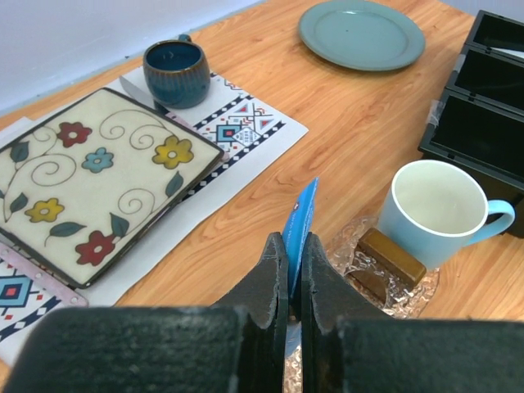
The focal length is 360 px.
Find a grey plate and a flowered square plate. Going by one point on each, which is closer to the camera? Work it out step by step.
Grey plate: at (356, 32), depth ≈ 63.0 cm
Flowered square plate: at (71, 191), depth ≈ 38.9 cm
Depths: 38.9 < 63.0
Closer to the camera: flowered square plate
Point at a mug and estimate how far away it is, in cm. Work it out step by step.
Pixel: (438, 208)
Edge pixels: (412, 255), (469, 176)
Span in pixels = sqrt((469 - 412)^2 + (255 - 176)^2) = 97 px
Actual span ≈ 9.0 cm
Depth = focal length * actual span / span in pixels = 360 * 9.0 / 97 = 33.4 cm
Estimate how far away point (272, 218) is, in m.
0.405
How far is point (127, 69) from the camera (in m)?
0.543
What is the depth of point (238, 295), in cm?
8.4
